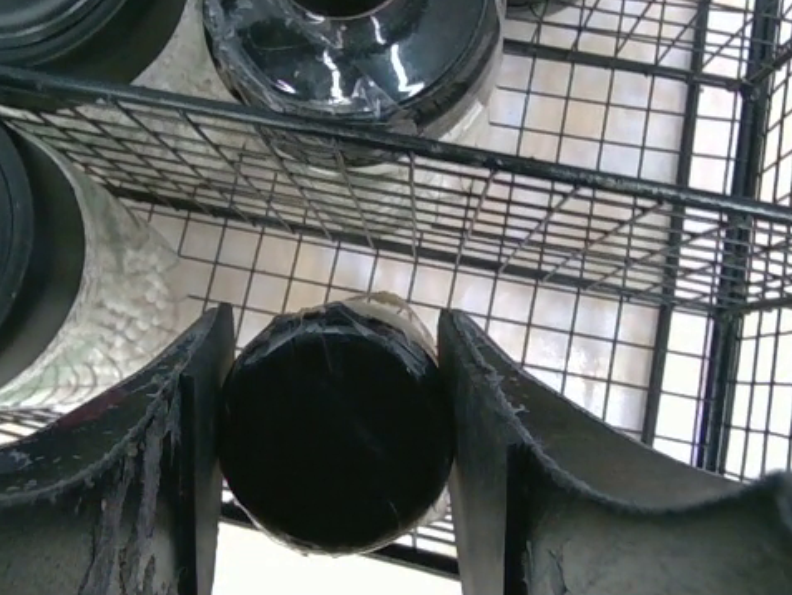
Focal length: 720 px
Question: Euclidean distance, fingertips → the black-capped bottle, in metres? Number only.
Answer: 0.037

